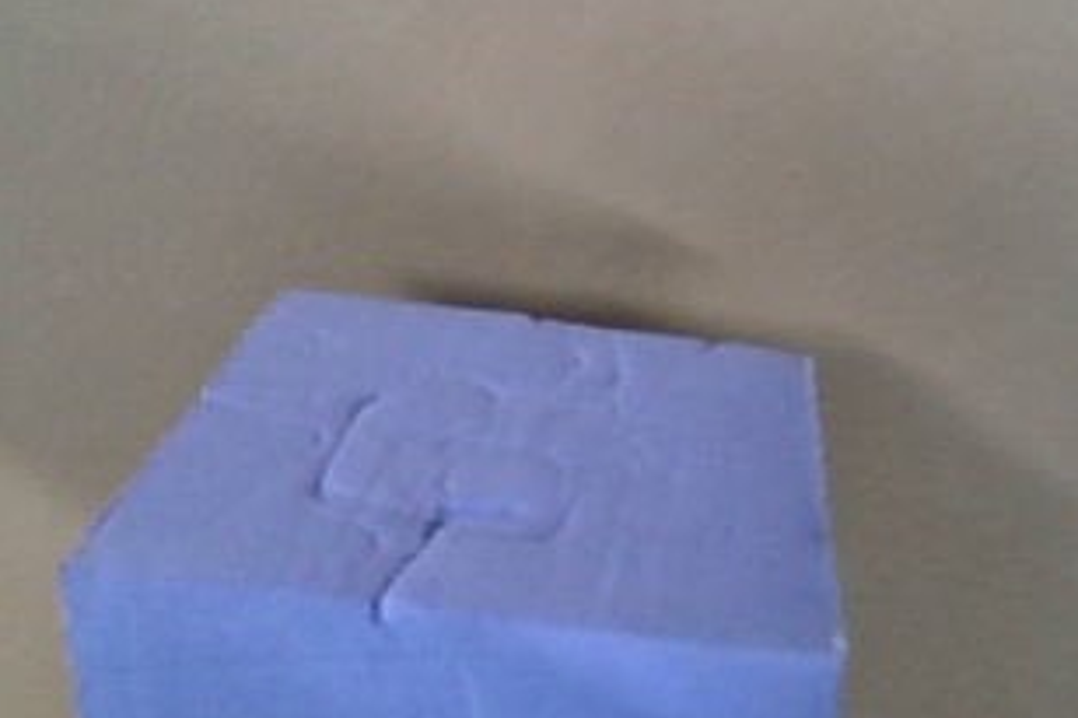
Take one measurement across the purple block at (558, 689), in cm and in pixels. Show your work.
True span ≈ 6.1 cm
Opposite edges: (78, 689), (838, 689)
Span in the image = 838 - 78 = 760 px
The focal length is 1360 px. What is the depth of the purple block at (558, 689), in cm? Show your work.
Depth = focal length · true span / span in the image = 1360 · 6.1 / 760 = 10.9 cm
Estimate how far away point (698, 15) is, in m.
0.172
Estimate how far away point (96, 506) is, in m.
0.208
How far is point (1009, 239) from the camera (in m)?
0.174
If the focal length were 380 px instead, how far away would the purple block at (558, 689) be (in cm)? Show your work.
Depth = focal length · true span / span in the image = 380 · 6.1 / 760 = 3.0 cm
